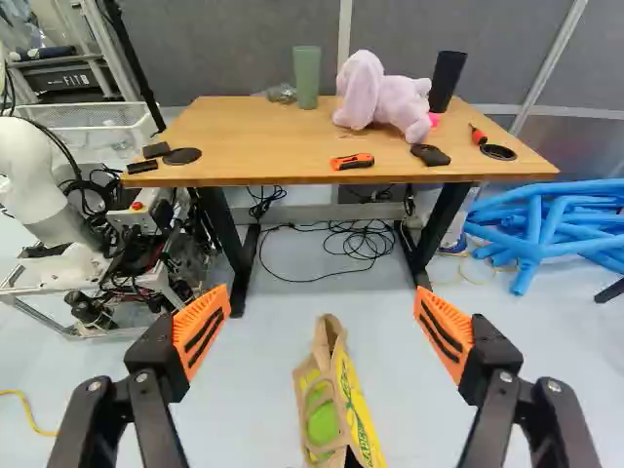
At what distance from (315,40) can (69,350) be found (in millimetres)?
1511

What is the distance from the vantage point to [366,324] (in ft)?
3.32

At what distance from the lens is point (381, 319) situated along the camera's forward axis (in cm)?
102.7

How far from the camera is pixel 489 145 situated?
624 millimetres

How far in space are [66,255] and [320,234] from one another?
3.347 feet

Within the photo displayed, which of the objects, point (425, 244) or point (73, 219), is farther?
point (425, 244)

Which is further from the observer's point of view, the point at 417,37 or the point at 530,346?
the point at 530,346

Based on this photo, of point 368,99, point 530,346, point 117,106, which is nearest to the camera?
point 368,99

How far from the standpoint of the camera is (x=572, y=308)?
1.06 meters

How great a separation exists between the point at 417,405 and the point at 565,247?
0.98 meters

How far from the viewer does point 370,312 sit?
104.7cm

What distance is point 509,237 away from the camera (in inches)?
45.16

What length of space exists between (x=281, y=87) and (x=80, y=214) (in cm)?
73.3

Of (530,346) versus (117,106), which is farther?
(530,346)

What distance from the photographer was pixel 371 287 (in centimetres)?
113.2

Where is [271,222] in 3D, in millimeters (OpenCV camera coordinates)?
(-297, -130, 1402)

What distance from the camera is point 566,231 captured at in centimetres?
120.8

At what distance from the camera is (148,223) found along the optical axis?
700 mm

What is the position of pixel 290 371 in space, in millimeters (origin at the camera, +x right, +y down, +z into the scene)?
(-118, 486, 885)

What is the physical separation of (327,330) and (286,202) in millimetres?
813

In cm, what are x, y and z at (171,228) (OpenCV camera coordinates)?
(-50.1, -5.3, 77.5)

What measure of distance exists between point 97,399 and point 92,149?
89.5 centimetres

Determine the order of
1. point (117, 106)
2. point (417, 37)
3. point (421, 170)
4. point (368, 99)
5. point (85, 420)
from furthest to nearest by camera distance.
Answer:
point (417, 37), point (117, 106), point (368, 99), point (421, 170), point (85, 420)
